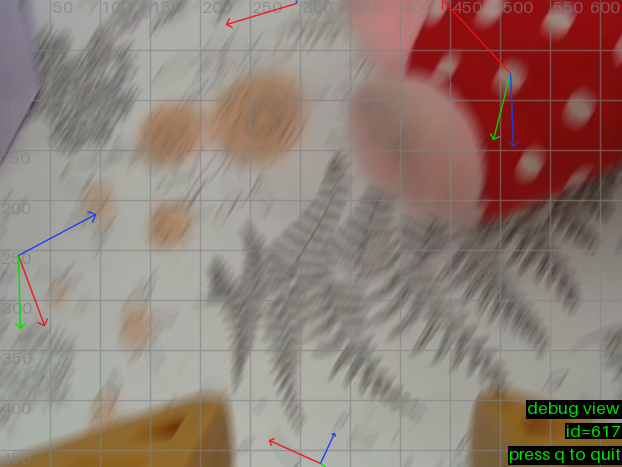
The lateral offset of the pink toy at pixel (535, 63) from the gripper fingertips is 4.8 cm right.
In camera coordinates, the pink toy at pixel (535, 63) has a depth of 16.2 cm.
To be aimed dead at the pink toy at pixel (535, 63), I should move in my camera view up.
